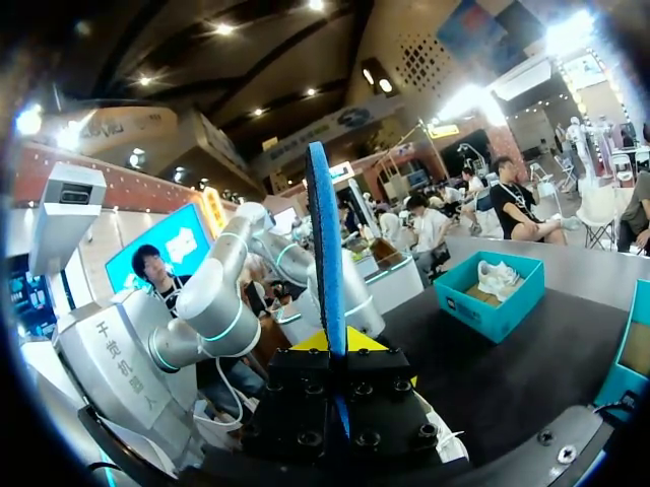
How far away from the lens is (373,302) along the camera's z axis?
1.366 ft

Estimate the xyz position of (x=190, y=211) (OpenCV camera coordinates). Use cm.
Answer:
(-104.9, -26.7, 122.1)

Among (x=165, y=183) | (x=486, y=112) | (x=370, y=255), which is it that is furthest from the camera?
(x=486, y=112)

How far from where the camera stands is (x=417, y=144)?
5804 mm

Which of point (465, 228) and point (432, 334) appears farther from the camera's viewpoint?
point (465, 228)

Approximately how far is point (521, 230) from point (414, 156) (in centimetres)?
575.0

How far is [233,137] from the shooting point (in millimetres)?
5575

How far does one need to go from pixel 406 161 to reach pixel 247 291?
620.3 centimetres

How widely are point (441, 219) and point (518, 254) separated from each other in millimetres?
1373

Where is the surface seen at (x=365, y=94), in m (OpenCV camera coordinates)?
(0.838, -5.126, 5.705)

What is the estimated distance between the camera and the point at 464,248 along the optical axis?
1.608 metres

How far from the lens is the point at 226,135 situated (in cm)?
532.6

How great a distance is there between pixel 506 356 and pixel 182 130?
5.909 m

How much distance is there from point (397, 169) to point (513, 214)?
564.8 cm

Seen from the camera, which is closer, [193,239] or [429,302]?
[429,302]

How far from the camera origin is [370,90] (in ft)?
18.199

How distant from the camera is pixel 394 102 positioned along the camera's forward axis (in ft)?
17.817

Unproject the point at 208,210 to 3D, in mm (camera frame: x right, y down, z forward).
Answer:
(-3082, -916, 4297)

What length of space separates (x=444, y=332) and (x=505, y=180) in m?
1.720

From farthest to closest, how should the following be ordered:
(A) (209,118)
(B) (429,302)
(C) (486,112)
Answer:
(A) (209,118), (C) (486,112), (B) (429,302)

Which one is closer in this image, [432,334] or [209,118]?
[432,334]

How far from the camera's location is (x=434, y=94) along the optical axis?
439.5 cm

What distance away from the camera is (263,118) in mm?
5524
